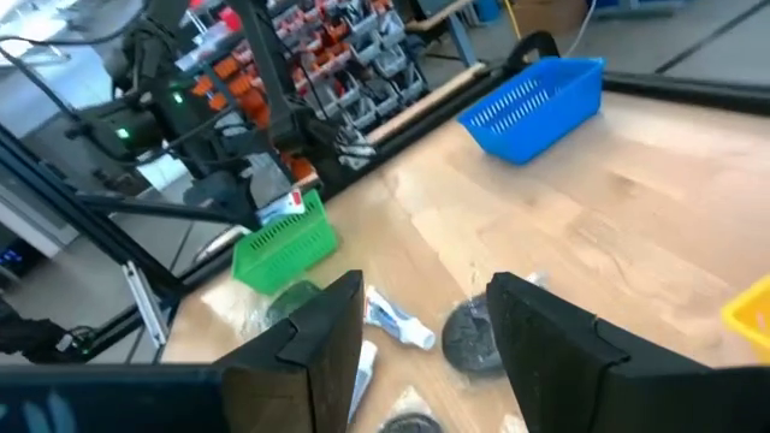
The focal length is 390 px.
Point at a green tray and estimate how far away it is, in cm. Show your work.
Location: (295, 241)
Endpoints: (238, 279), (327, 217)
Size in the image = √((327 - 238)² + (279 - 217)²) = 108 px
Physical size ≈ 14.3 cm
Distance from the camera = focal length · physical size / size in the image = 390 · 14.3 / 108 = 51.6 cm
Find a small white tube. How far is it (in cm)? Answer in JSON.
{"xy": [402, 325], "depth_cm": 34.5}
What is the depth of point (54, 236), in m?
4.228
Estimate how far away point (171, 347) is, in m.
0.585
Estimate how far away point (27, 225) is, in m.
4.031
